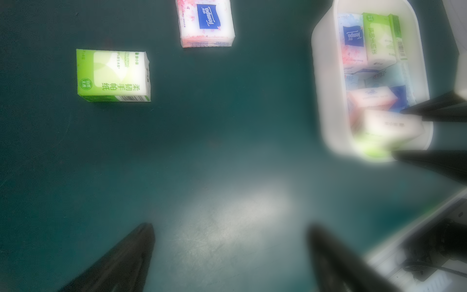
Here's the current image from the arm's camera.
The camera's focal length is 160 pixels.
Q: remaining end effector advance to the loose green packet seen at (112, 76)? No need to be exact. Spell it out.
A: one hundred thirty-seven millimetres
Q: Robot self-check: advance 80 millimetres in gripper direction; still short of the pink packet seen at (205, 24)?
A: yes
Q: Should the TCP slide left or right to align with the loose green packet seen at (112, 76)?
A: left
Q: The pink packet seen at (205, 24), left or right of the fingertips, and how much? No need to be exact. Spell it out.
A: left: thirty-four millimetres
